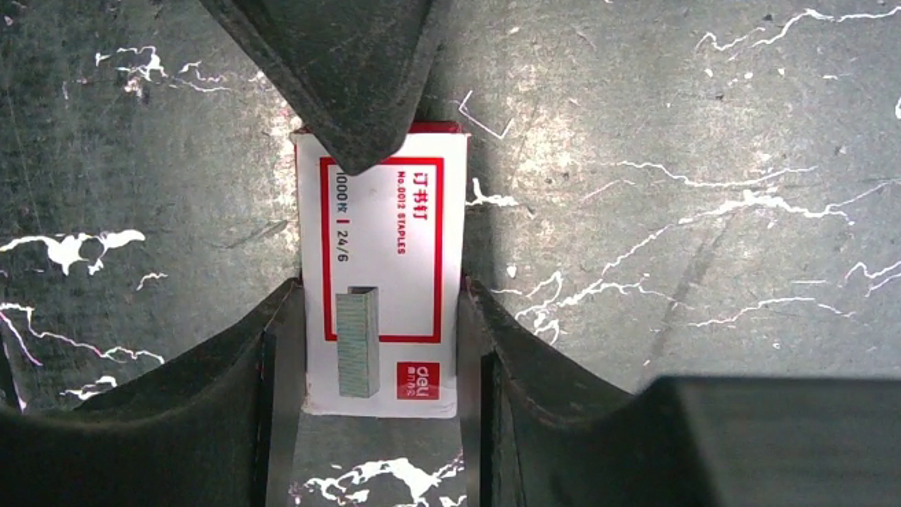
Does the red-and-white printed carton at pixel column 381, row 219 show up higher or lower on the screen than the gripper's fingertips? In the photo, the red-and-white printed carton at pixel column 381, row 219 appears higher than the gripper's fingertips.
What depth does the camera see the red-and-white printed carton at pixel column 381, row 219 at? Estimated at 13.2 centimetres.
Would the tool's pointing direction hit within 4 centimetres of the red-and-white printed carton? yes
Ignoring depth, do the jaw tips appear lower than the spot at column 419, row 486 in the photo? No.
